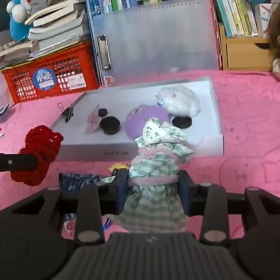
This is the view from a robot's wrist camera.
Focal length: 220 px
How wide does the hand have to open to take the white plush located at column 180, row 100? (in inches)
~3.1 inches
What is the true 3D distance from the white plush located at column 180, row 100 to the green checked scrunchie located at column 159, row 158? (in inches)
~8.9 inches
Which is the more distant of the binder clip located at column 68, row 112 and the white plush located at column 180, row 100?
the binder clip
